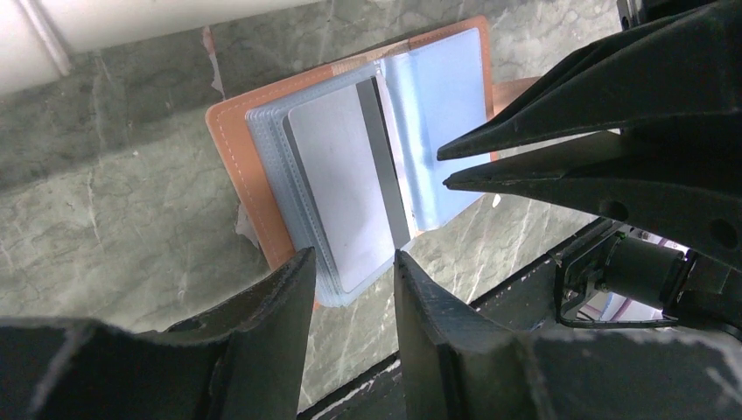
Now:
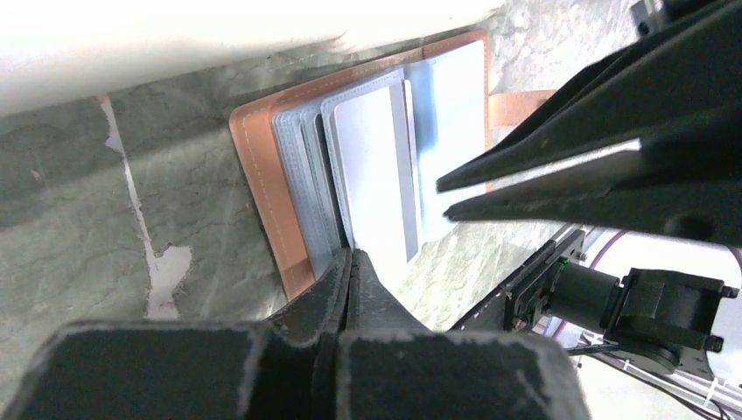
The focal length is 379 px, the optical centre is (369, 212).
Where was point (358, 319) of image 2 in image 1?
on the gripper
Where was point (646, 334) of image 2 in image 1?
[710, 305]
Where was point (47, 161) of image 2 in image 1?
[175, 95]
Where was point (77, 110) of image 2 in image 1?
[194, 59]
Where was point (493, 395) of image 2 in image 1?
on the gripper
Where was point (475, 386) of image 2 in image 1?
on the gripper
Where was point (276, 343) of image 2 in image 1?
on the gripper
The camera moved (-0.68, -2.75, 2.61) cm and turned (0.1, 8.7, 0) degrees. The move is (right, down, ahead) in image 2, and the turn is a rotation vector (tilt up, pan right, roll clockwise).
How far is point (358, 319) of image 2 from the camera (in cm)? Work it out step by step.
Same point in image 1: it moves with the camera, so can't triangulate
Estimated depth ≈ 8.0 cm
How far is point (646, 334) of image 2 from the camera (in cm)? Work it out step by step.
Same point in image 1: (710, 305)
Lens distortion: small
With the camera's turn undone = (710, 305) rotated by (-0.1, -8.7, 0) degrees = (618, 295)
Parallax in y = 295 - 334 = -39 px
Pixels from centre = 295 - 212 = 83 px
Depth = (focal length * move down - pixels from centre * move ahead) / parallax = (379 * (-2.75) - 83 * 2.61) / (-39) = (-1042.25 - 216.63) / (-39) = -1258.88 / (-39) = 32.3 cm
